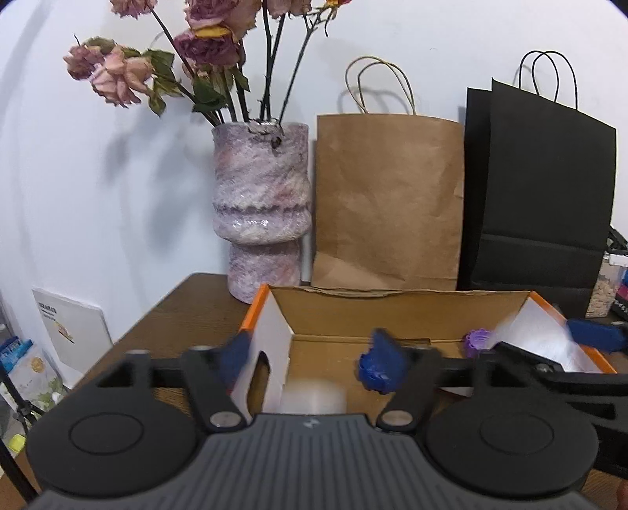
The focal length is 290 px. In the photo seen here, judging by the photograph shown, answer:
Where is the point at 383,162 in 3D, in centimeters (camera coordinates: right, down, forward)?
(9.3, -13.0, 36.0)

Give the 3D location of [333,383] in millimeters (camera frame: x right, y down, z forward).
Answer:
(21, 117, 263)

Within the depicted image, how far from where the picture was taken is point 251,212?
1.106 ft

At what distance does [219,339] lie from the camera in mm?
324

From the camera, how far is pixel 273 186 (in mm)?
329

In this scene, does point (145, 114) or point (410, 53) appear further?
point (145, 114)

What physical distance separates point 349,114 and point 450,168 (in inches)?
6.03

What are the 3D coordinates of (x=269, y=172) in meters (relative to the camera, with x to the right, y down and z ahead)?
(-0.048, -0.102, 0.322)

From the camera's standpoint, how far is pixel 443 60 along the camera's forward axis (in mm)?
336

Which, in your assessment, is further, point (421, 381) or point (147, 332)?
point (147, 332)

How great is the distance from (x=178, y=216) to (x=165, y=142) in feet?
0.456

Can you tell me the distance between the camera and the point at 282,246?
37.9 cm

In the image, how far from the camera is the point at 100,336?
0.652 m

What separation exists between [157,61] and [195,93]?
3.08 inches

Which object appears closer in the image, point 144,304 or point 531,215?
point 531,215

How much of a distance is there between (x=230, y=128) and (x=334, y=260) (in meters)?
0.227

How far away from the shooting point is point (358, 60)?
0.356 m

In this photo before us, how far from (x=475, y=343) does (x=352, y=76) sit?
396 millimetres

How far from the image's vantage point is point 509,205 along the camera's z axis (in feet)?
0.990

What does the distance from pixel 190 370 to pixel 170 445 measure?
36 mm

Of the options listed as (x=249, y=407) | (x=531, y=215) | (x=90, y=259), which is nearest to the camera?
(x=249, y=407)

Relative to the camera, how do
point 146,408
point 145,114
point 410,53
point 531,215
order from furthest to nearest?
point 145,114
point 410,53
point 531,215
point 146,408

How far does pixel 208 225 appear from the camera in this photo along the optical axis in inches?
19.35
